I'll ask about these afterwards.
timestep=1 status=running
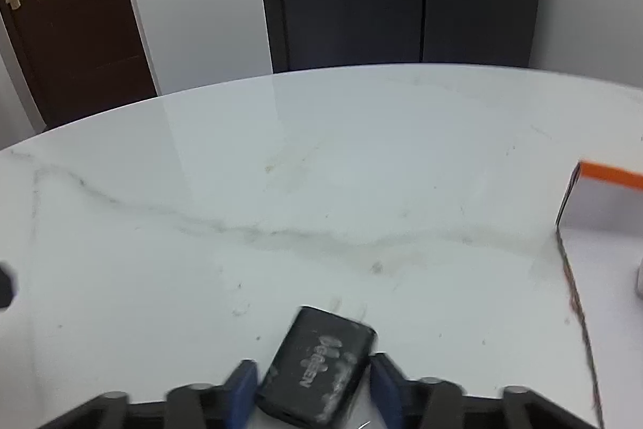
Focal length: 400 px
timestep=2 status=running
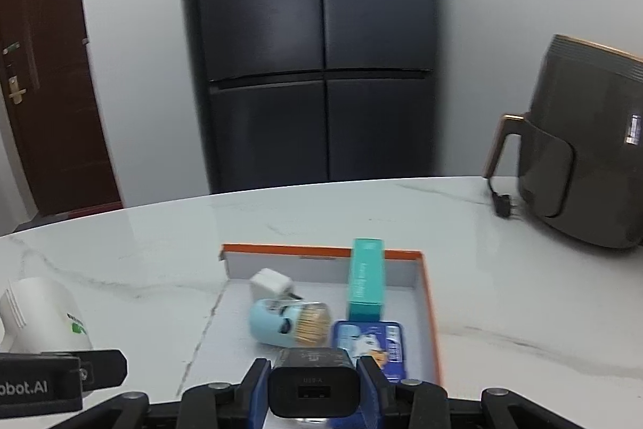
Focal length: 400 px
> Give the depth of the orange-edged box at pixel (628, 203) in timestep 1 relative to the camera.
18.7cm
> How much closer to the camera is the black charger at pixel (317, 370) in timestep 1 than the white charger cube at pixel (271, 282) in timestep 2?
26.5cm
